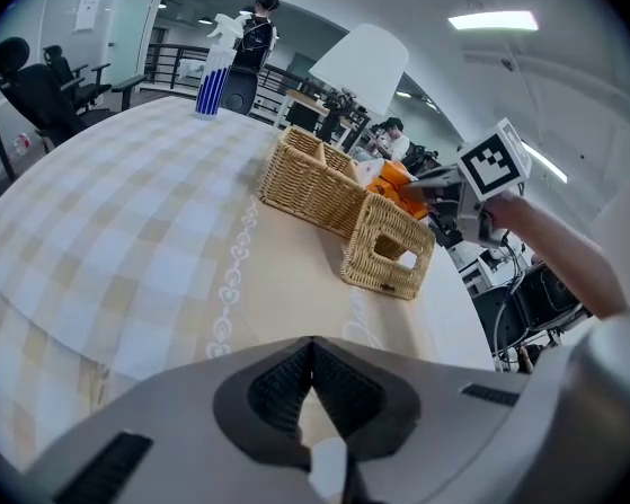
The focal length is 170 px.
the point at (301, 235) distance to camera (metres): 0.242
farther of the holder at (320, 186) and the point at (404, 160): point at (404, 160)
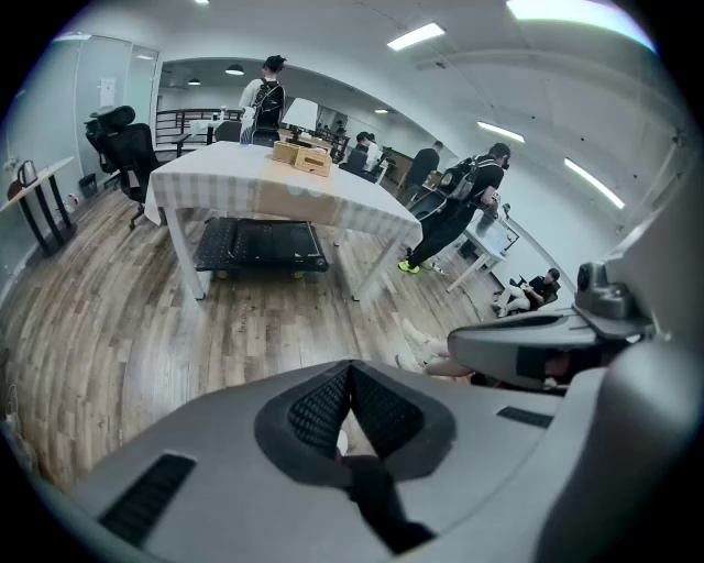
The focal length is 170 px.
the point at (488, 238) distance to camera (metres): 1.733
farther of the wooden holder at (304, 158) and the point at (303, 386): wooden holder at (304, 158)
